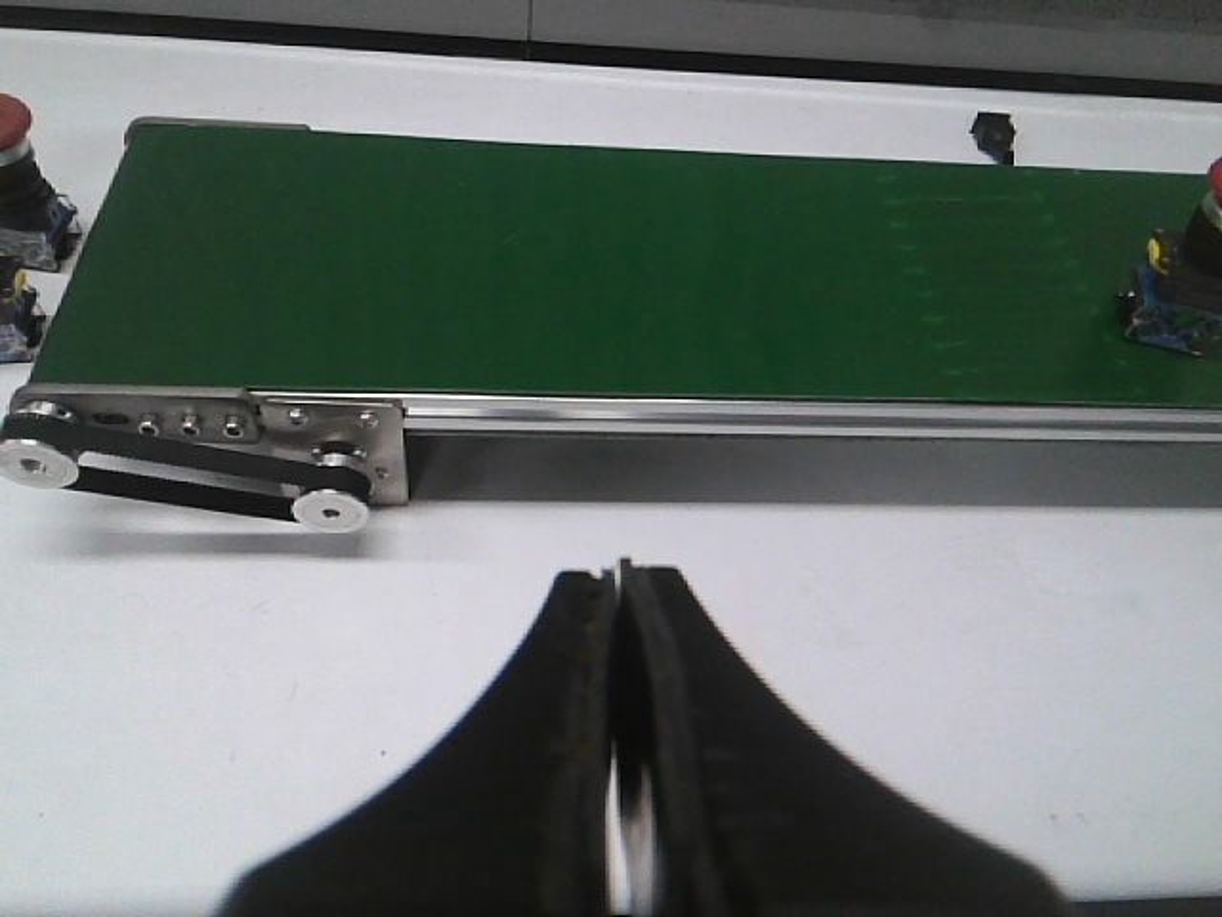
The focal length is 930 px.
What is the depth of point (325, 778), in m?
0.322
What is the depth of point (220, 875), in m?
0.301
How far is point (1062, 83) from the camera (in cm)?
63.8
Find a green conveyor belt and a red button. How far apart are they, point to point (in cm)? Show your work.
Green conveyor belt: at (256, 258), depth ≈ 37.4 cm
Red button: at (14, 115), depth ≈ 40.4 cm
Gap in the image plane ≈ 13.3 cm
Depth gap = 40.4 - 37.4 = 3.0 cm
Straight-line distance = √(gap in the image plane² + depth gap²) = √(13.3² + 3.0²) = 13.6 cm
